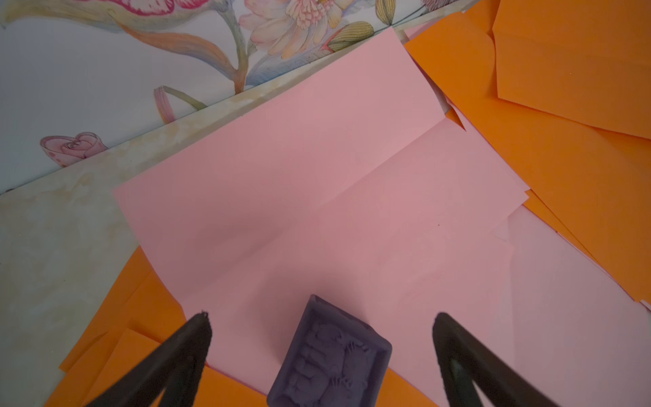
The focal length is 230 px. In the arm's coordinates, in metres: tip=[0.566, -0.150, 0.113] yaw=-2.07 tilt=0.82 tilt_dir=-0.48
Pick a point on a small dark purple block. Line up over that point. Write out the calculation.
Small dark purple block: pixel (333, 369)
Going straight down, the gripper lands at: (324, 315)
Offset right in the image ≈ 0.005 m
Offset up in the image ≈ -0.026 m
Image right, in the arm's axes = (cos(yaw), sin(yaw)) = (cos(-2.07), sin(-2.07)) = (-0.479, -0.878)
Image up, in the arm's axes = (-sin(yaw), cos(yaw)) = (0.878, -0.479)
Move = offset right · image right + offset up · image up = 0.005 · (-0.479, -0.878) + (-0.026) · (0.878, -0.479) = (-0.025, 0.008) m
New position = tip + move = (0.566, -0.150) + (-0.025, 0.008) = (0.541, -0.142) m
Distance to move = √((-0.025)² + 0.008²) = 0.026 m
Already lined up (within 0.02 m)? 0.026 ≥ 0.02, so no
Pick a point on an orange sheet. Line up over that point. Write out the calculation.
Orange sheet: pixel (588, 184)
Going straight down, the gripper lands at: (324, 315)
Offset right in the image ≈ 0.241 m
Offset up in the image ≈ 0.096 m
Image right, in the arm's axes = (cos(yaw), sin(yaw)) = (cos(-2.07), sin(-2.07)) = (-0.479, -0.878)
Image up, in the arm's axes = (-sin(yaw), cos(yaw)) = (0.878, -0.479)
Move = offset right · image right + offset up · image up = 0.241 · (-0.479, -0.878) + 0.096 · (0.878, -0.479) = (-0.031, -0.258) m
New position = tip + move = (0.566, -0.150) + (-0.031, -0.258) = (0.535, -0.408) m
Distance to move = √((-0.031)² + (-0.258)²) = 0.260 m
Already lined up (within 0.02 m)? 0.260 ≥ 0.02, so no
